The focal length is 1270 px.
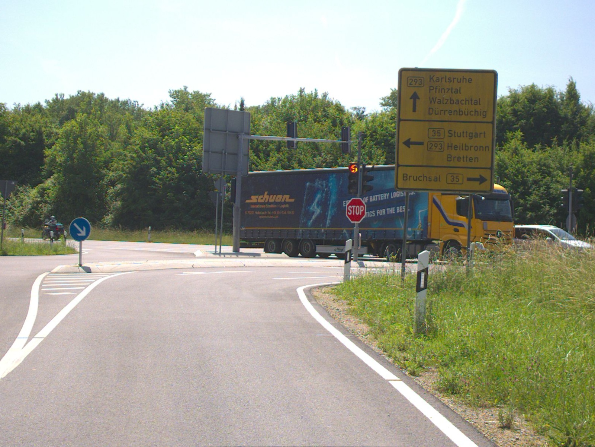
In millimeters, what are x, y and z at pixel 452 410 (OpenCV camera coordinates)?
(1148, 1382, 9486)

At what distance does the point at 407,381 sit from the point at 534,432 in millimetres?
2002

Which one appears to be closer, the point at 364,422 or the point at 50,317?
the point at 364,422

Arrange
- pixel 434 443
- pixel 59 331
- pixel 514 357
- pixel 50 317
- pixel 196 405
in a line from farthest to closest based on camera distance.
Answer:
pixel 50 317 → pixel 59 331 → pixel 514 357 → pixel 196 405 → pixel 434 443

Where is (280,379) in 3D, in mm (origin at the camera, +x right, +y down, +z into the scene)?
(-151, 1339, 11018)

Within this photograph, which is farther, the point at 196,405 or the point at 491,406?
the point at 491,406

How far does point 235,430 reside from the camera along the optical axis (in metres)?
8.65

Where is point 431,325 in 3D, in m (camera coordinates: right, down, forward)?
(1.56, 1.17, 14.77)

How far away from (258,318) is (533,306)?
162 inches

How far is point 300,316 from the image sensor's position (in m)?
17.6

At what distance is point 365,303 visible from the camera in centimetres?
2076

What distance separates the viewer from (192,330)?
1538 cm

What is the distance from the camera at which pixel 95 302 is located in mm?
19501

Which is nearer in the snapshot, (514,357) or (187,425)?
(187,425)

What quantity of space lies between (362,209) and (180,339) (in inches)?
1266

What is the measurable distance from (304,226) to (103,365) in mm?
47588

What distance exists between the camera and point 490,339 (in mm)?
13096

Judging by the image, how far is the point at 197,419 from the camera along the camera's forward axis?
29.1ft

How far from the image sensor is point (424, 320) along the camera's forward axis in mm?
14825

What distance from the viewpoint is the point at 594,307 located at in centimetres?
1684

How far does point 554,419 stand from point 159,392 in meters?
3.11

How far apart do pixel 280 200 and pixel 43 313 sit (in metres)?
43.8

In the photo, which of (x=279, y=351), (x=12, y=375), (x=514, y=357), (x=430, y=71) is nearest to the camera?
(x=12, y=375)
